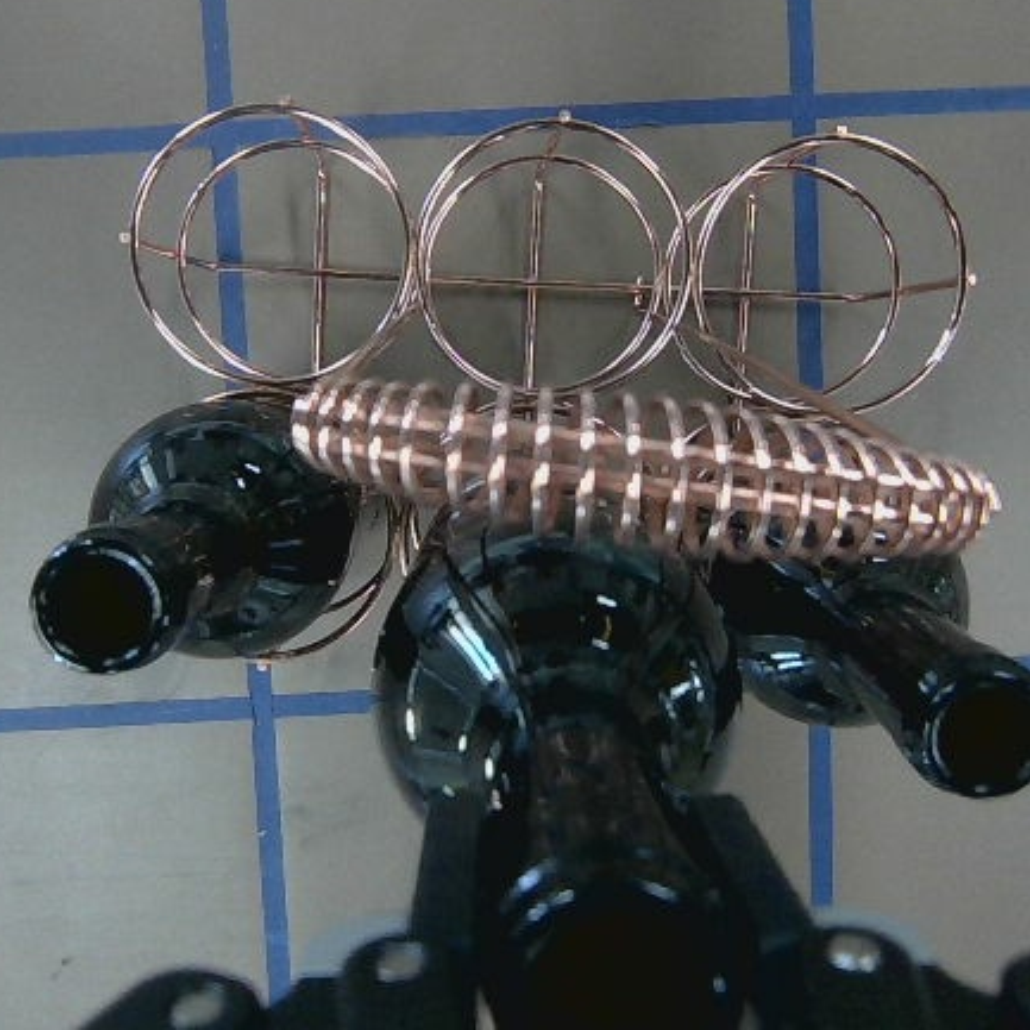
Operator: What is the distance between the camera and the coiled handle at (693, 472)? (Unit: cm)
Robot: 13.6 cm
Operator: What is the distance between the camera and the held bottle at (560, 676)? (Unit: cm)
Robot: 18.2 cm
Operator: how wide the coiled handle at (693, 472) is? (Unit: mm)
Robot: 18 mm
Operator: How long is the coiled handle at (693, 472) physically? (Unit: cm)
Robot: 9.4 cm
